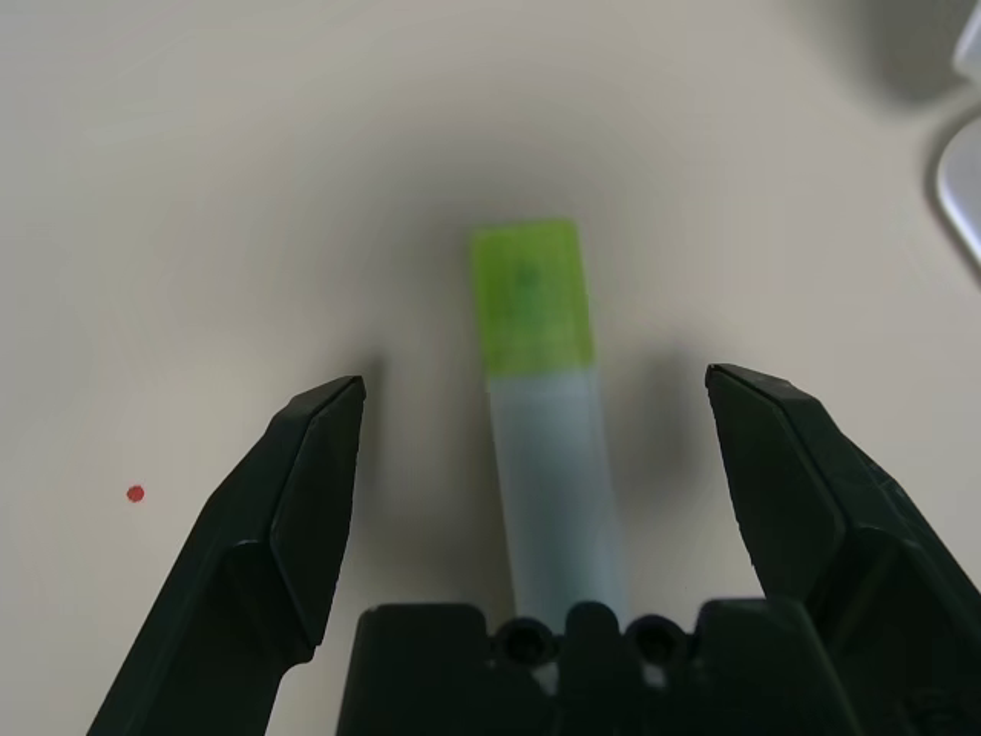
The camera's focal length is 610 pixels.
Input: Is the lime-green cap small enough across to fit a 38 millimeters opening? (yes/no)
Output: Yes
Input: What is the depth value of the lime-green cap? Give it in millimetres.
Output: 140 millimeters
